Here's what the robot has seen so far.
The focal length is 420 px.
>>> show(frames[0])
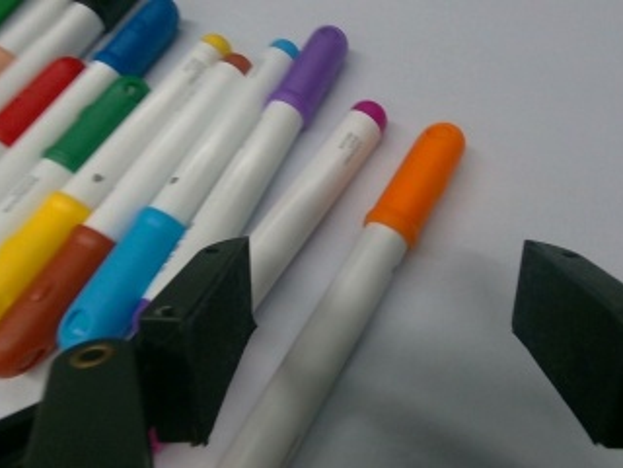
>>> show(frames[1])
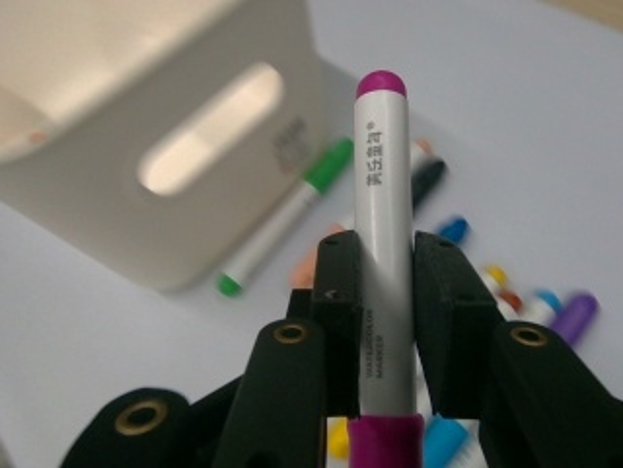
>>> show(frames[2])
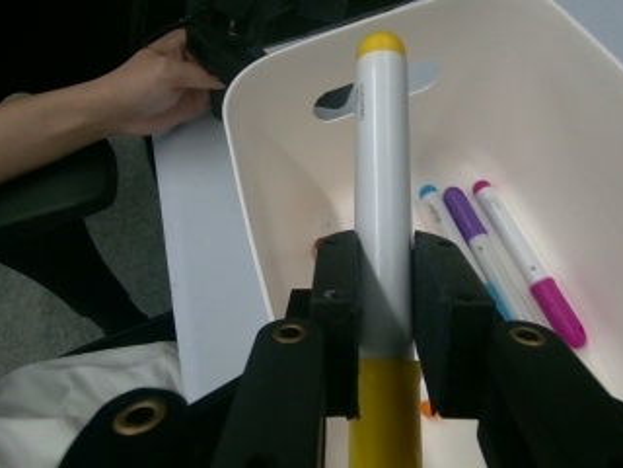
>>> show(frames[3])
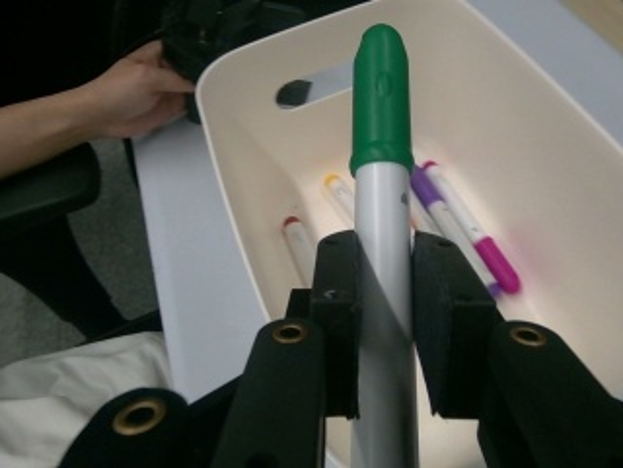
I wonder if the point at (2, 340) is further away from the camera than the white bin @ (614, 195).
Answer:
yes
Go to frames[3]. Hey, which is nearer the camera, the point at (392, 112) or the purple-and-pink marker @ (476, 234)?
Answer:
From the camera's viewpoint, the closer of the point at (392, 112) and the purple-and-pink marker @ (476, 234) is the point at (392, 112).
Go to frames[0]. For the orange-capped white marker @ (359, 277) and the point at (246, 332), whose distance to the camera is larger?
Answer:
Of the pair the orange-capped white marker @ (359, 277) and the point at (246, 332), the one farther out is the orange-capped white marker @ (359, 277).
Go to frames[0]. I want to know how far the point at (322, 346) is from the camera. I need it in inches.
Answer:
Judging by eye, the point at (322, 346) is 4.5 inches from the camera.
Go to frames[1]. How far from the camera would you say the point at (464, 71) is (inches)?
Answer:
The camera's distance to the point at (464, 71) comes out to 12.9 inches.
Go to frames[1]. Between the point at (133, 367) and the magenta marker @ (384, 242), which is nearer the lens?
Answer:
Of the two, the magenta marker @ (384, 242) and the point at (133, 367), the one nearest the camera is the magenta marker @ (384, 242).
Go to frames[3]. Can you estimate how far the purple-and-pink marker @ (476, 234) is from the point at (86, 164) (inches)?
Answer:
Straight-line distance, the point at (86, 164) to the purple-and-pink marker @ (476, 234): 14.2 inches.
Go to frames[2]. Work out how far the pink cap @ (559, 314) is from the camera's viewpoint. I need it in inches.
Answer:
The camera's distance to the pink cap @ (559, 314) comes out to 10.2 inches.
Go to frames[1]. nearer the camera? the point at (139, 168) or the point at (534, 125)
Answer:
The nearer to the camera, of the point at (139, 168) and the point at (534, 125), is the point at (139, 168).
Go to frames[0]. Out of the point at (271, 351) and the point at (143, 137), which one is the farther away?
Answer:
Looking at the point at (271, 351) and the point at (143, 137), the one further back is the point at (143, 137).
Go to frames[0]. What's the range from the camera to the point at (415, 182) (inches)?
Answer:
Along the camera's viewing axis, the point at (415, 182) is 5.2 inches out.
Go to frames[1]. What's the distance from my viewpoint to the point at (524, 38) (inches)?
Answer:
Relative to the camera, the point at (524, 38) sits at a depth of 13.2 inches.
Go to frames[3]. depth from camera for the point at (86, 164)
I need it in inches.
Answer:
The camera's distance to the point at (86, 164) comes out to 16.4 inches.
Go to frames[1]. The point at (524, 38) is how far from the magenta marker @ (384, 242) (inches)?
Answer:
The point at (524, 38) lies at a distance from the magenta marker @ (384, 242) of about 13.0 inches.
